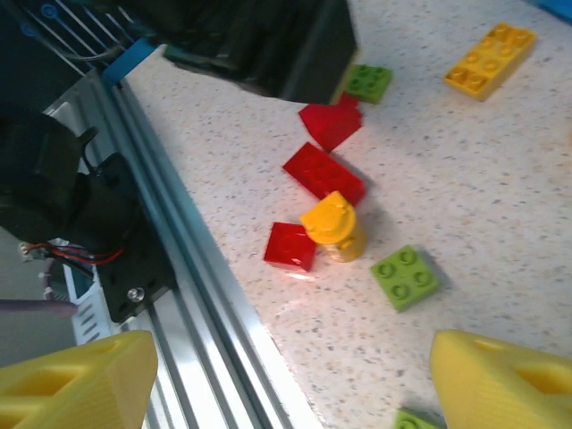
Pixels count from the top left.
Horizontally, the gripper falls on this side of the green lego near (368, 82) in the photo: left
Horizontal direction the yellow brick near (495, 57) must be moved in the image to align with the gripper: left.
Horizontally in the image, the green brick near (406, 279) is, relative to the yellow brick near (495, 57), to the left.
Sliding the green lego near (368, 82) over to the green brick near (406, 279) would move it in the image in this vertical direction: down.
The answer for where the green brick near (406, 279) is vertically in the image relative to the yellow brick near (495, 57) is down.
